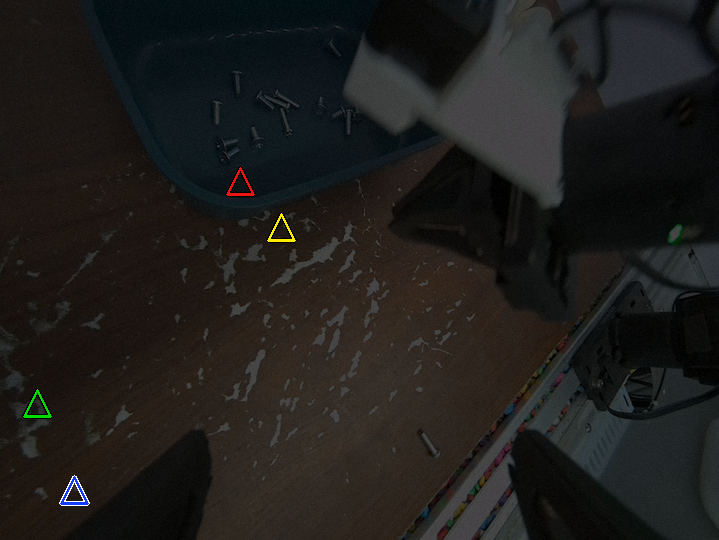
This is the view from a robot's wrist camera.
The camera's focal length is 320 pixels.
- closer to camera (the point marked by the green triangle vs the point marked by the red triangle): The point marked by the green triangle.
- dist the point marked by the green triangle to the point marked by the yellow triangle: 0.18 m.
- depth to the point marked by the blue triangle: 0.18 m.
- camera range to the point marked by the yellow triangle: 0.26 m.
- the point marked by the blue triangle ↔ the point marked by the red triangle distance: 0.20 m.
